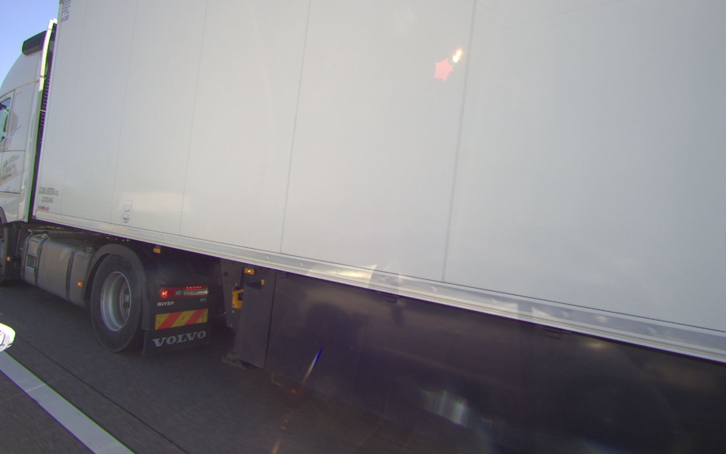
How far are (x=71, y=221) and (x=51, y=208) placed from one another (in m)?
0.87

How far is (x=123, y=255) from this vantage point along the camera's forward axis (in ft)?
14.2

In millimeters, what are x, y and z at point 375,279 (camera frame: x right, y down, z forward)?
(60, 232, 2143)

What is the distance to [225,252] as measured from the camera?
290 centimetres

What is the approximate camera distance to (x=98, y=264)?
4163 millimetres

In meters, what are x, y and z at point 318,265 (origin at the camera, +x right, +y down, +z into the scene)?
(-0.30, 0.17, 2.44)

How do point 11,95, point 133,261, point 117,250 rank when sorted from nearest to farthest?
point 133,261
point 117,250
point 11,95

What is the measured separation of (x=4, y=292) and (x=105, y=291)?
9.98 feet

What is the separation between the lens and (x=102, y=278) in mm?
4152

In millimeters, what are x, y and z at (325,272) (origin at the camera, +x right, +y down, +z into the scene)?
(-248, 219, 2373)

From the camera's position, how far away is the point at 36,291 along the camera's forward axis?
4840 mm

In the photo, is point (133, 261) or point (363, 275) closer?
point (363, 275)

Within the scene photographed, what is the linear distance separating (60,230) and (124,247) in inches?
26.5

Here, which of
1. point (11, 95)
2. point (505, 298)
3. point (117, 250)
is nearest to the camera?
point (505, 298)

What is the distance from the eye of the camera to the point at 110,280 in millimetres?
3975

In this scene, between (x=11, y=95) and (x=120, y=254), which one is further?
(x=11, y=95)

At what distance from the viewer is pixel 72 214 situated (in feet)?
14.0

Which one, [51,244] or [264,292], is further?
[51,244]

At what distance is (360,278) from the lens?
7.25ft

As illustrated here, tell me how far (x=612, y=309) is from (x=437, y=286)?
31.2 inches

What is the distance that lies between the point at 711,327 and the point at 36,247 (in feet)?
21.7

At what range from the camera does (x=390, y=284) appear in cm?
210

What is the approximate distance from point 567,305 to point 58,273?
18.2ft
